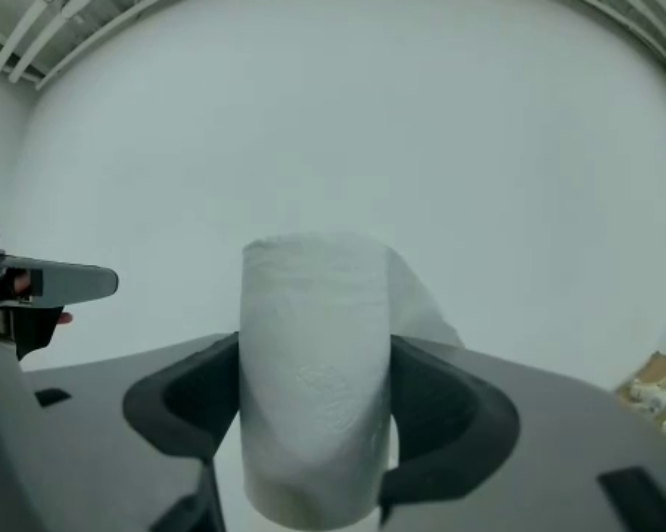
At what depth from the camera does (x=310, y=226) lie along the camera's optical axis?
1.461ft

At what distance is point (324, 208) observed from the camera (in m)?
0.443

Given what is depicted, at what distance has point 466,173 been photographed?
428 mm

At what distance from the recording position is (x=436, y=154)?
43.0cm

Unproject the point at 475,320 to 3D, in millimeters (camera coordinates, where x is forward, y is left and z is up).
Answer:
(431, -297, -123)

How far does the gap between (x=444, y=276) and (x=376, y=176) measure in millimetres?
251

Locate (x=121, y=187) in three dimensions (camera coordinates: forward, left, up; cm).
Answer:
(47.1, 62.5, 20.2)

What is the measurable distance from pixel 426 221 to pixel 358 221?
0.141 metres

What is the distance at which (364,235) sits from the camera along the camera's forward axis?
1.442ft

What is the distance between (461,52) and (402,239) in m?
0.612

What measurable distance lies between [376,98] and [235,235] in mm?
466

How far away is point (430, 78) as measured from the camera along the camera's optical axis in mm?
426

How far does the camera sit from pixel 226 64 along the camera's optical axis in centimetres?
45.2

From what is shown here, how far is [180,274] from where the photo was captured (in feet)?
1.516
